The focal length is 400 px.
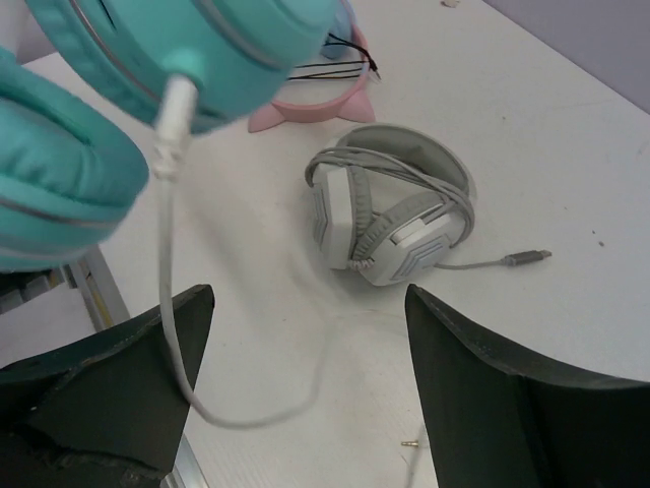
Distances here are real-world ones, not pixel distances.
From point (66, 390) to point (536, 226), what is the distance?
495 mm

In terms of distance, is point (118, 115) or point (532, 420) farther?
point (118, 115)

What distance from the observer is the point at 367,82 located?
0.58 meters

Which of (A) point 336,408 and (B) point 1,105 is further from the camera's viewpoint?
(A) point 336,408

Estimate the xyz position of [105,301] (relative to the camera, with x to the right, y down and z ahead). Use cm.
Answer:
(-24.1, 5.6, 43.2)

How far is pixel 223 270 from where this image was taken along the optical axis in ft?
1.46

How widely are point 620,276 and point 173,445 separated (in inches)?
19.21

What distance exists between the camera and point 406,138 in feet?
1.55

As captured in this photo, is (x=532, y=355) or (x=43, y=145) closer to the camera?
(x=532, y=355)

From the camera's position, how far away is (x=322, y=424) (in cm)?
37.0

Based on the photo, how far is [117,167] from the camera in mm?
136

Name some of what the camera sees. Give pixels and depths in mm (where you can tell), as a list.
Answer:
- thin whitish cable (166, 295)
- ear cups (193, 51): 97 mm

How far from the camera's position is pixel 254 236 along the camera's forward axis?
46.4 cm

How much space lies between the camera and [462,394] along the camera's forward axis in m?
0.09

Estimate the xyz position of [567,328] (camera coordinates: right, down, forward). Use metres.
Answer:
(0.250, 0.081, 0.407)

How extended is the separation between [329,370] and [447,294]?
15.0 cm

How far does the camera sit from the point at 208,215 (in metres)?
0.48

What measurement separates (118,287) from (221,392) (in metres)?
0.17
